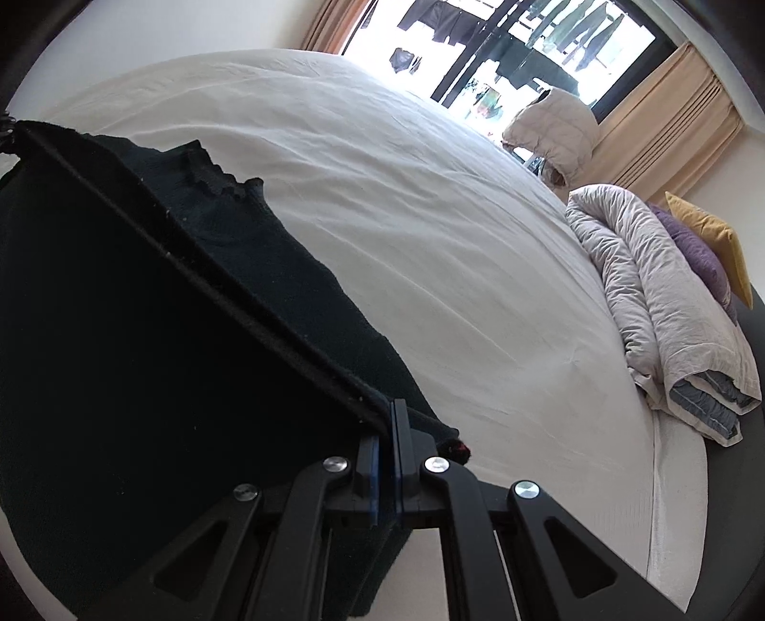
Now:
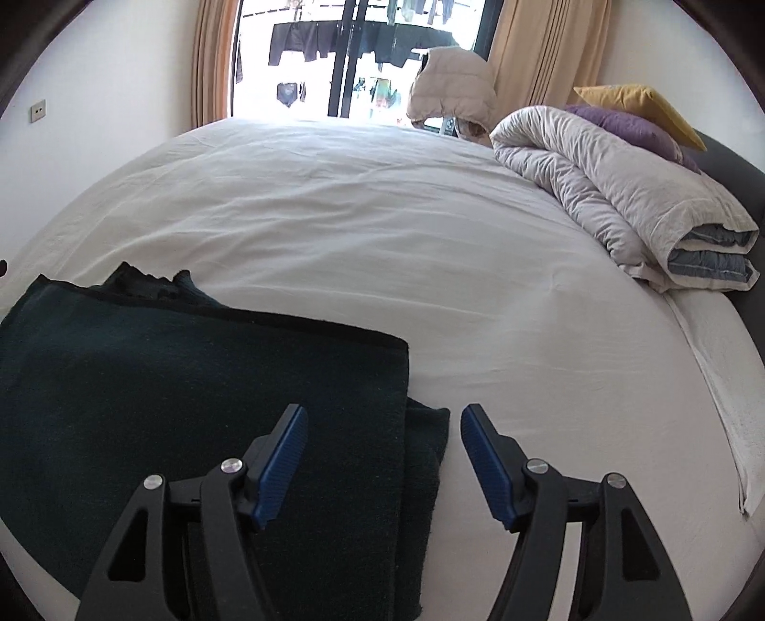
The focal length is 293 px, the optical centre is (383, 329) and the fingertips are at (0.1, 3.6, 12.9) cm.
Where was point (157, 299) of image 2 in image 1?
[220, 194]
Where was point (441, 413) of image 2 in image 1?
[450, 431]
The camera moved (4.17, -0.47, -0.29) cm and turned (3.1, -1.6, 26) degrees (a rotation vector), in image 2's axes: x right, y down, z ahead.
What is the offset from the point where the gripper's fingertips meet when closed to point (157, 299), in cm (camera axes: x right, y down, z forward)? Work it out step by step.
Match in image 1: (220, 194)
Lens distortion: too large to triangulate
Estimated depth ≈ 19.9 cm
Right of the camera ≈ -19.7 cm
Down from the camera ≈ -2.6 cm
From the fingertips = (right, down, depth) - fingertips = (-19.7, -2.6, 19.9) - (0.1, 3.6, 12.9) = (-19.8, -6.2, 7.0) cm
Is that point where the fingertips would close? no
